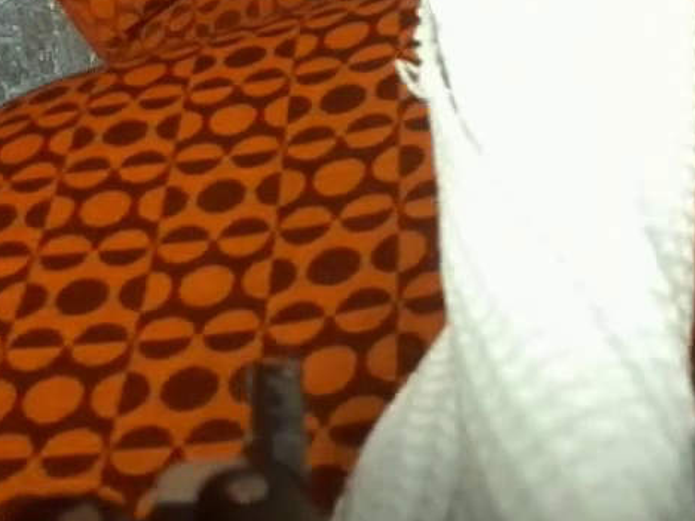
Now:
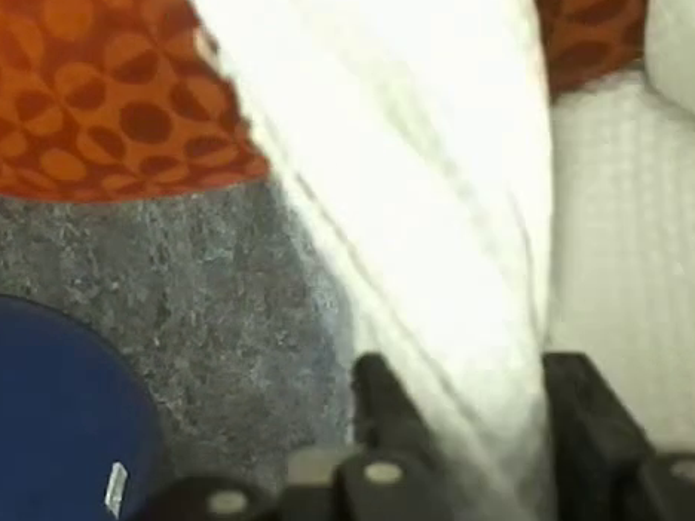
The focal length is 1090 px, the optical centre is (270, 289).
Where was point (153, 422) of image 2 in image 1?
out of view
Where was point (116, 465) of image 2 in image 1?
out of view
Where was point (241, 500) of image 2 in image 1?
on the gripper
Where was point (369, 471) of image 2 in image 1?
on the gripper
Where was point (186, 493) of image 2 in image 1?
on the gripper
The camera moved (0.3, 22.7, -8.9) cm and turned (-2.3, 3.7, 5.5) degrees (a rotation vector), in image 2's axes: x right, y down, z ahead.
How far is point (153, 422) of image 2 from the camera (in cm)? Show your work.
In image 1: out of view, so can't triangulate
Depth by eye: about 157.7 cm
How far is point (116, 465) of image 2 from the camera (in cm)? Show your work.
In image 1: out of view, so can't triangulate
Depth by eye: about 142.2 cm
